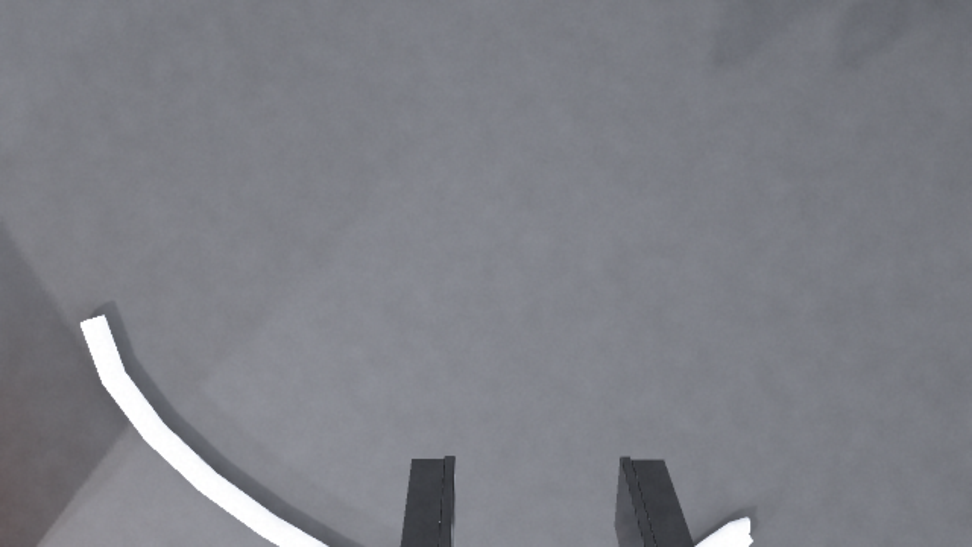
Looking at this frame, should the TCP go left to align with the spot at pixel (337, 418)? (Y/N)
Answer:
Y
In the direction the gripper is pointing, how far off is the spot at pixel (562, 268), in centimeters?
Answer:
Roughly 13.1 centimeters ahead of the tips.
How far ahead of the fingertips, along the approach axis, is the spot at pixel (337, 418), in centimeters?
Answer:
About 11.0 centimeters.
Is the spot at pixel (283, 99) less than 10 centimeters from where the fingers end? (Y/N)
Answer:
N
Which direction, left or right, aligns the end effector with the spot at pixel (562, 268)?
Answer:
Right for the spot at pixel (562, 268).
